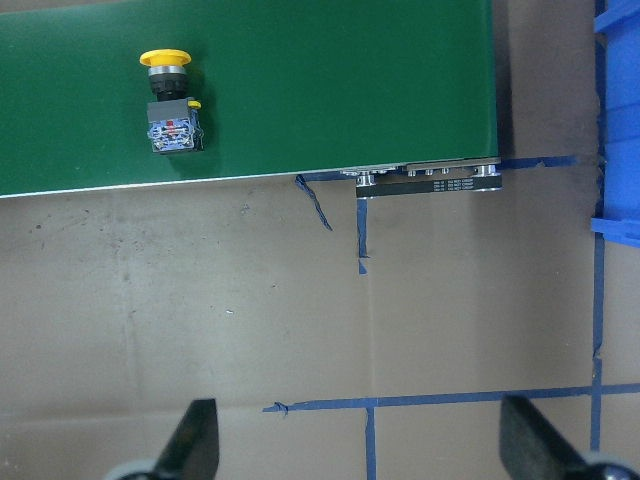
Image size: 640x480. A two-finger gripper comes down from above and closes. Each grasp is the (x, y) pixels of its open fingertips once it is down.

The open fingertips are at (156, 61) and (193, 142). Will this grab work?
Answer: No

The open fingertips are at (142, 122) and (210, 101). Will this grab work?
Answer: Yes

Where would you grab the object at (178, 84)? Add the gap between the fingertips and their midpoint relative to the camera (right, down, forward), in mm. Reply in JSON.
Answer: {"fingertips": [[141, 108], [211, 99]], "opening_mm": 59, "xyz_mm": [-120, -112, 383]}

